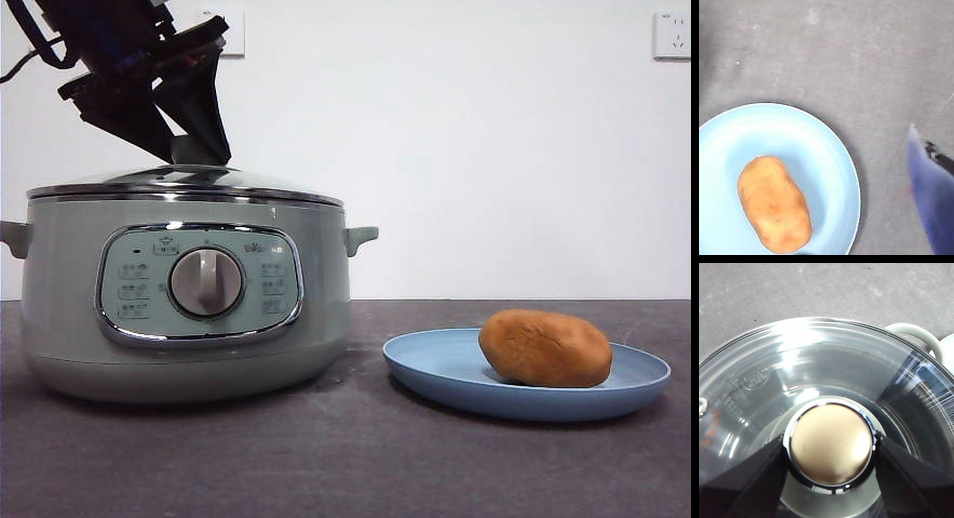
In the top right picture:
(1) Edge to edge, how wide is the potato at pixel (774, 203)?
Solution: ~5.4 cm.
(2) What's the span of the potato at pixel (774, 203) along its longest direction?
Solution: ~9.1 cm.
(3) Not the pixel distance, the real one: how far is the potato at pixel (774, 203) from the plate at pixel (807, 144)?
Solution: ~9.3 cm.
(4) Which is at a greater distance from the camera, the potato at pixel (774, 203) or the plate at pixel (807, 144)?
Solution: The plate.
